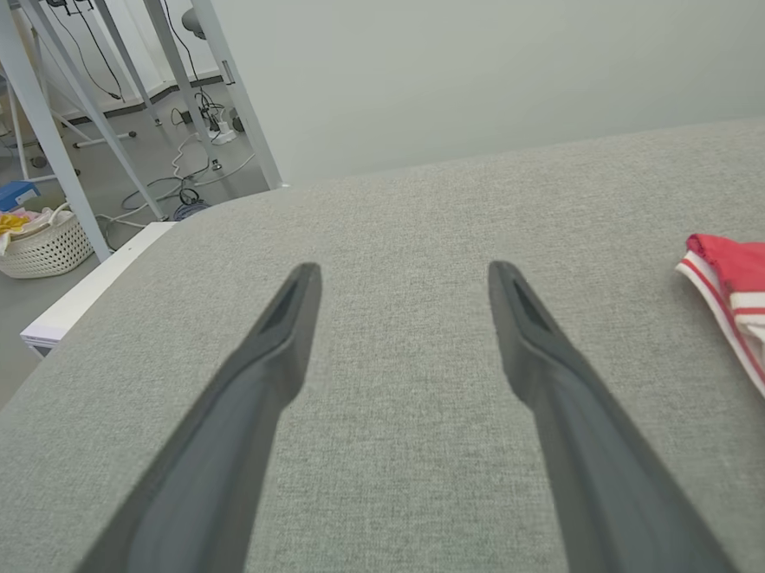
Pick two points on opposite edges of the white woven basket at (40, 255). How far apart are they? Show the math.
Physical span: about 12.5 cm
Edge pixels: (32, 234), (48, 275)
Span in pixels = sqrt((48 - 32)^2 + (275 - 234)^2) = 44 px
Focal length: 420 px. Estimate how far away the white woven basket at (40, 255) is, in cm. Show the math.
Distance = focal length * physical span / span in pixels = 420 * 12.5 / 44 = 119.3 cm
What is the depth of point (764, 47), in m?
0.518
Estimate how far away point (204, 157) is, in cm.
176.5
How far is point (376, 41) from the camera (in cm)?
58.0
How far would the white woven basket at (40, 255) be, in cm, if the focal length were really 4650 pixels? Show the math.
Distance = focal length * physical span / span in pixels = 4650 * 12.5 / 44 = 1321.0 cm
